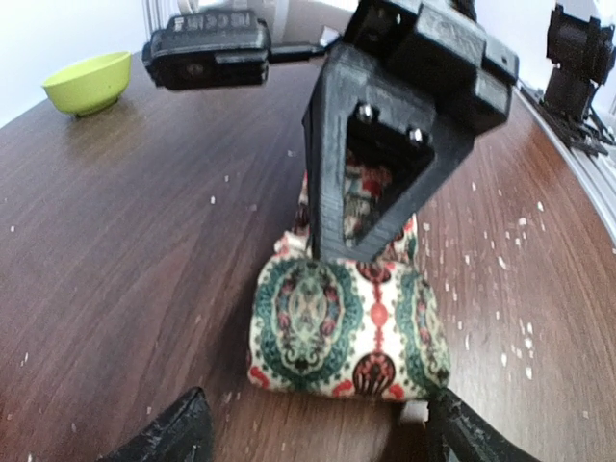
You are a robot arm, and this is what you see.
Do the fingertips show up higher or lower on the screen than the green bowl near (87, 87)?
The fingertips are lower in the photo.
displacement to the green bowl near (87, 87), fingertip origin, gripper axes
My fingers reach the green bowl near (87, 87) once I move 0.24 meters left, 0.13 meters up and 0.22 meters forward.
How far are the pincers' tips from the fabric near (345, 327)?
The fabric near (345, 327) lies roughly 0.03 meters from the fingertips.
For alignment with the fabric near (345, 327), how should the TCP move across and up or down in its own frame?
Aligning the claw with the fabric near (345, 327) in the end effector's frame takes 0.01 meters right and 0.03 meters up.
